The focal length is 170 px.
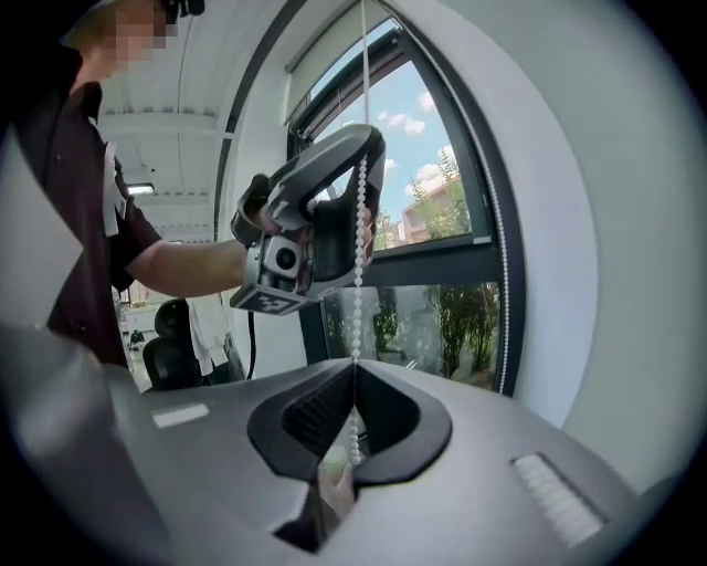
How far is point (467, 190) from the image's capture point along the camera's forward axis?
0.885 feet

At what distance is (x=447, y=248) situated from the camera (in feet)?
1.050

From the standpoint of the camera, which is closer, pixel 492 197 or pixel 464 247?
pixel 492 197

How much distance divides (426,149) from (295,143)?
2.115 feet

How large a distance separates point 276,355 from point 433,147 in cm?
100.3

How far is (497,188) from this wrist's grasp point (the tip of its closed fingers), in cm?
33.3

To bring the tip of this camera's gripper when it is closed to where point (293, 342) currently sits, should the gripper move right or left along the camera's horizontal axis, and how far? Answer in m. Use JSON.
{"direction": "left", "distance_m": 0.283}

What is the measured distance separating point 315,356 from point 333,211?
77.4 cm

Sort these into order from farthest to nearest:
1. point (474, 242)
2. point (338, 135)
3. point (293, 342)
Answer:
point (293, 342) > point (474, 242) > point (338, 135)

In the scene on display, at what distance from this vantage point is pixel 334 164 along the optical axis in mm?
111

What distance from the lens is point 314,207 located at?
15.0 centimetres

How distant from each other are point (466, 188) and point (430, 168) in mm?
281

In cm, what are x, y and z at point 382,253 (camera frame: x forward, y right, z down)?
(44.3, 6.6, -7.2)

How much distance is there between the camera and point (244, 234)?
13.6 centimetres

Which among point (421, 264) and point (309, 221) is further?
point (421, 264)

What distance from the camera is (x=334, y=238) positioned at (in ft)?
0.463

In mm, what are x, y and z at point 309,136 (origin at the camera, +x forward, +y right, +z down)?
(714, -259, -771)

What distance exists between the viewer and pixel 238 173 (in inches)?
20.71

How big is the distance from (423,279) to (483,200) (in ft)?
0.675

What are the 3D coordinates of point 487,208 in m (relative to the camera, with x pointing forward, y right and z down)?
(0.248, 0.237, -0.132)

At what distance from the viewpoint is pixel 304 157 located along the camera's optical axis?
0.375ft

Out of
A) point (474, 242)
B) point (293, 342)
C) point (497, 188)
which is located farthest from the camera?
point (293, 342)

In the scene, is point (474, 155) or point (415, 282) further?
point (415, 282)

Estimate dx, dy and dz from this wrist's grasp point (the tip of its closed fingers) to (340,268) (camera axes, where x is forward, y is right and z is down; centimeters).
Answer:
(3.1, -0.7, -6.3)

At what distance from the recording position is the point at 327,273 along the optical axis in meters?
0.141

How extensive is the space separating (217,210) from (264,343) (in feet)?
11.828
